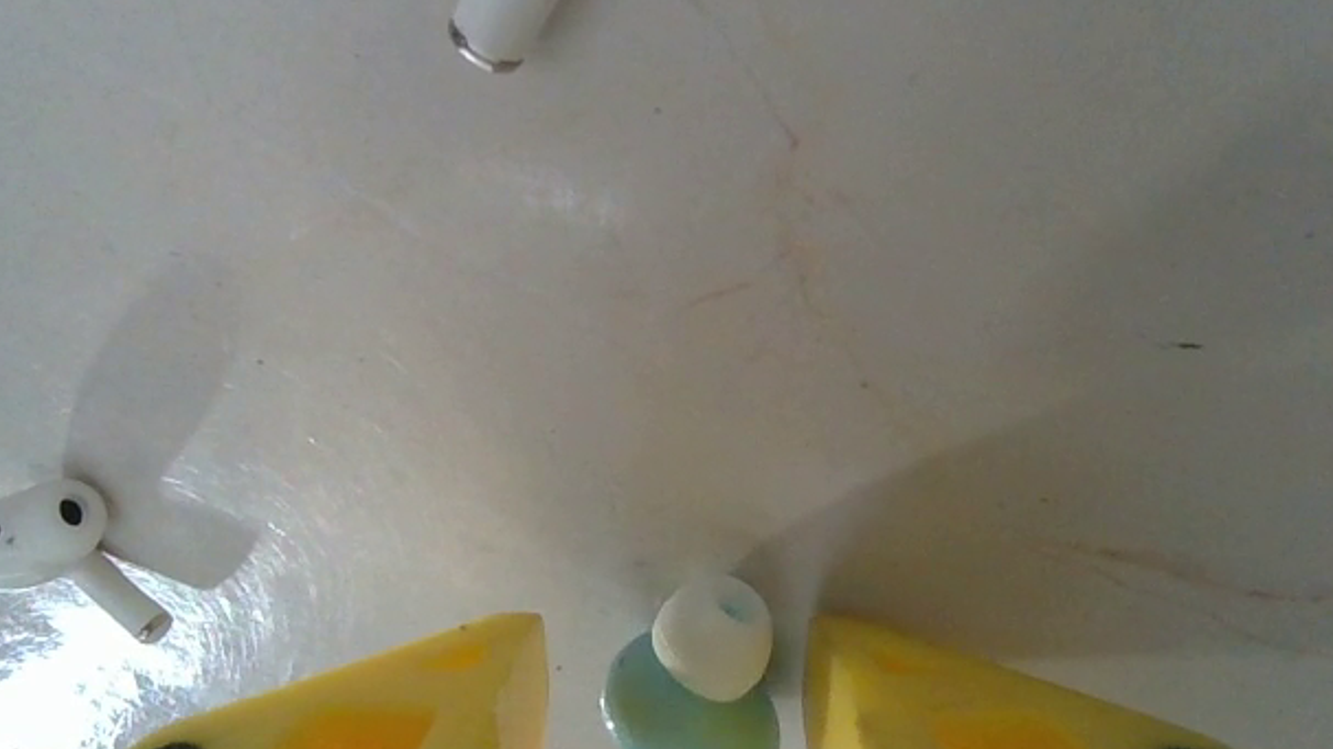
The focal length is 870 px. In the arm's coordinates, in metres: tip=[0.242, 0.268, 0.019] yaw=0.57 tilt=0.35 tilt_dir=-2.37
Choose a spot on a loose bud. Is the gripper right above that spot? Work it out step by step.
Loose bud: pixel (714, 640)
Going straight down, the gripper lands at: (675, 655)
Offset right in the picture ≈ 0.005 m
Offset up in the picture ≈ 0.005 m
Picture right, in the arm's axes = (cos(yaw), sin(yaw)) = (cos(0.57), sin(0.57)) = (0.842, 0.540)
Picture up, in the arm's axes = (-sin(yaw), cos(yaw)) = (-0.540, 0.842)
Move = offset right × picture right + offset up × picture up = 0.005 × (0.842, 0.540) + 0.005 × (-0.540, 0.842) = (0.002, 0.007) m
New position = tip + move = (0.242, 0.268) + (0.002, 0.007) = (0.244, 0.275) m
Length of the move = √(0.002² + 0.007²) = 0.007 m
Lined up (within 0.02 m)? 0.007 < 0.02, so yes
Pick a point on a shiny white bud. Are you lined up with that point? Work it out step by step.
Shiny white bud: pixel (42, 541)
Going straight down, the gripper lands at: (675, 655)
Offset right in the picture ≈ -0.100 m
Offset up in the picture ≈ -0.014 m (as if seen from straight overhead; perspective puts the point's pixel above the landing spot)
Picture right, in the arm's axes = (cos(yaw), sin(yaw)) = (cos(0.57), sin(0.57)) = (0.842, 0.540)
Picture up, in the arm's axes = (-sin(yaw), cos(yaw)) = (-0.540, 0.842)
Move = offset right × picture right + offset up × picture up = -0.100 × (0.842, 0.540) + (-0.014) × (-0.540, 0.842) = (-0.077, -0.066) m
New position = tip + move = (0.242, 0.268) + (-0.077, -0.066) = (0.165, 0.202) m
Length of the move = √((-0.077)² + (-0.066)²) = 0.101 m
Lined up (within 0.02 m)? 0.101 ≥ 0.02, so no
